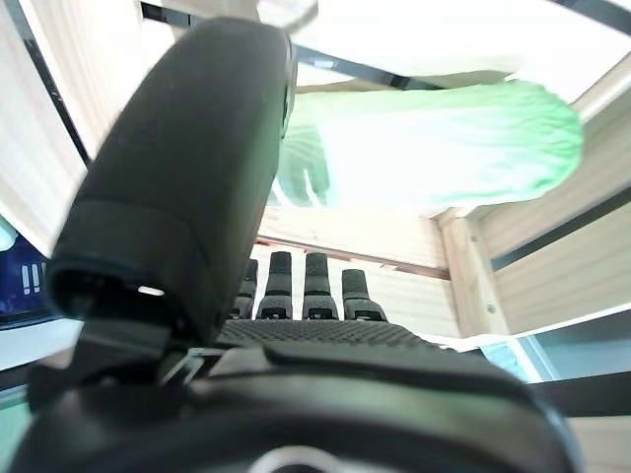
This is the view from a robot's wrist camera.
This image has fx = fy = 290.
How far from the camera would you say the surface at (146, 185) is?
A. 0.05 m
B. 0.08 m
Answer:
A.
